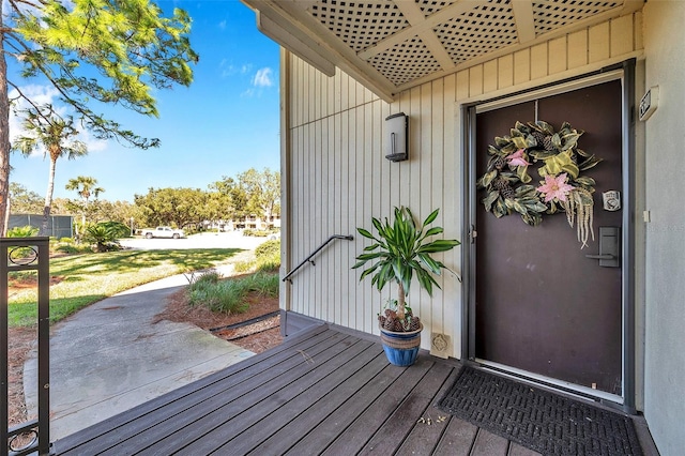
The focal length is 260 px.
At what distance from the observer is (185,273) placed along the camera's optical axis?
803 cm

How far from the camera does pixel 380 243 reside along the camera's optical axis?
227 centimetres

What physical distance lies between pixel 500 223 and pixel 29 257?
2.82 m

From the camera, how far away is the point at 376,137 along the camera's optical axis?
105 inches

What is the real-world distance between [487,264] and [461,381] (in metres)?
0.89

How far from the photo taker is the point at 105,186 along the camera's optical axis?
53.0 feet

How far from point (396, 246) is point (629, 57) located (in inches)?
70.5

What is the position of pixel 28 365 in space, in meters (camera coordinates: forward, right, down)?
(3.10, -3.68, 1.61)

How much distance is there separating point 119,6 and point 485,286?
7.81 m

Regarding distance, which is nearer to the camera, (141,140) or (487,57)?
(487,57)

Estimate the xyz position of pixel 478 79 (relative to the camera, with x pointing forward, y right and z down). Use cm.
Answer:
(205, 106, -115)

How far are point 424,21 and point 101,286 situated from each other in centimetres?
877

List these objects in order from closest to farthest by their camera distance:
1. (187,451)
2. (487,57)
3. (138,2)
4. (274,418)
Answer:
1. (187,451)
2. (274,418)
3. (487,57)
4. (138,2)

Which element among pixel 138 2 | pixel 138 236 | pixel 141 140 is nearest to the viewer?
pixel 138 2

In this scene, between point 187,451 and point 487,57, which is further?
point 487,57

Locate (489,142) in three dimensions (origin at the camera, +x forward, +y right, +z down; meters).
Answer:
(2.10, 1.17, -0.67)

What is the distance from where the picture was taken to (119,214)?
20.2m

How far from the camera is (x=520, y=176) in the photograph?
1914mm

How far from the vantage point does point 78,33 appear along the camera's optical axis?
4.65m

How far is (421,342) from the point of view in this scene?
2320 mm

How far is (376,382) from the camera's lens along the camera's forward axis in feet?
6.37

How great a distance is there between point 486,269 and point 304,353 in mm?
1733

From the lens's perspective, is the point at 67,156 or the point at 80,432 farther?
the point at 67,156
